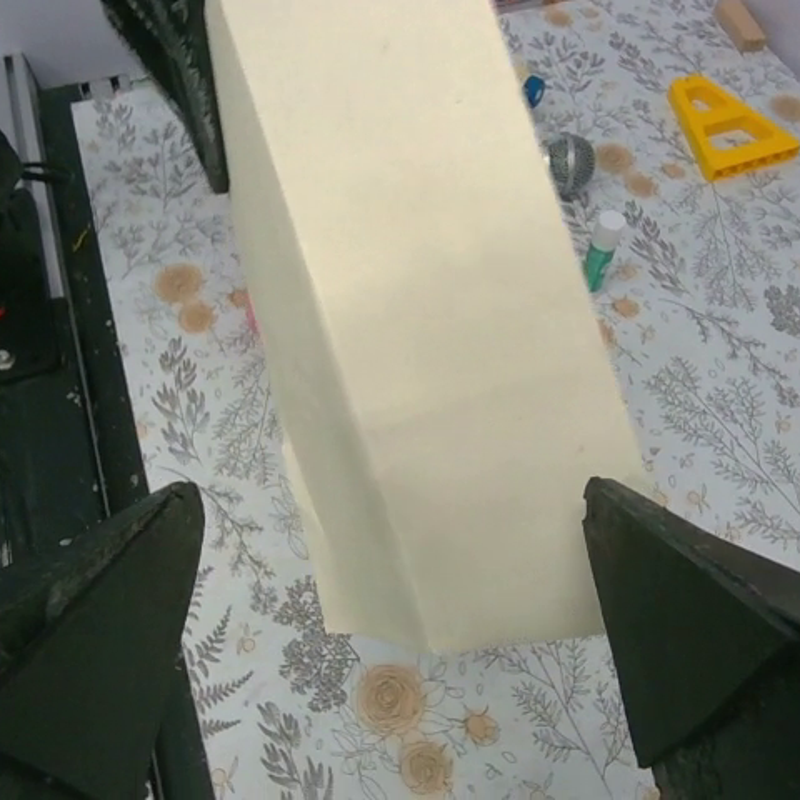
distance from camera to the small white cap:
509 mm
the small white cap left-right relation to gripper:
right
